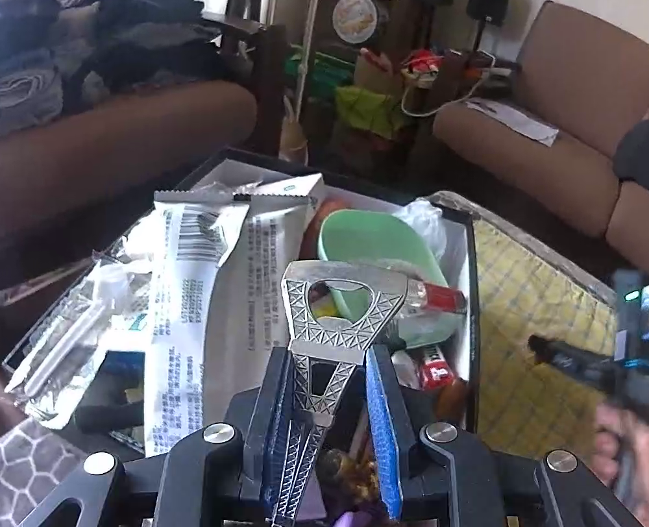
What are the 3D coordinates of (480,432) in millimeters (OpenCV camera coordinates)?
(147, 160, 335)

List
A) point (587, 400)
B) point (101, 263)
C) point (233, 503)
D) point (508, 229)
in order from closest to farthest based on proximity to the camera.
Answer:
1. point (233, 503)
2. point (101, 263)
3. point (587, 400)
4. point (508, 229)

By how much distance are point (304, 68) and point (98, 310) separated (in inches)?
47.33

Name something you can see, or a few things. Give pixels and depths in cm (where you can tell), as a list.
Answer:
- black box (470,289): 32.2 cm
- metal bottle opener (331,322)

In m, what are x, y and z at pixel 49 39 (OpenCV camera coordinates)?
(-0.557, -0.445, 0.572)

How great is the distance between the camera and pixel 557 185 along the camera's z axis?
38.39 inches

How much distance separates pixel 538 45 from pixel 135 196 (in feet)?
5.25

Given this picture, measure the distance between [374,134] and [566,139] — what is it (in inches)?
28.03

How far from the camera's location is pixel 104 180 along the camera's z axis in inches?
26.15

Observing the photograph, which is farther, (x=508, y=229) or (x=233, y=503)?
(x=508, y=229)

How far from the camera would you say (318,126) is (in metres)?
1.55

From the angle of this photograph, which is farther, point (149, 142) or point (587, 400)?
point (149, 142)

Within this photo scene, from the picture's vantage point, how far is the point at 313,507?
0.509ft

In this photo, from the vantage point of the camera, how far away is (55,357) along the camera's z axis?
192 millimetres

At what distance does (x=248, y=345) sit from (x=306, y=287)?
4.9 centimetres

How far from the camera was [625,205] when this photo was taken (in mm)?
907

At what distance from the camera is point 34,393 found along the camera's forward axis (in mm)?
170

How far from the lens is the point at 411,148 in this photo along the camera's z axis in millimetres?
1342
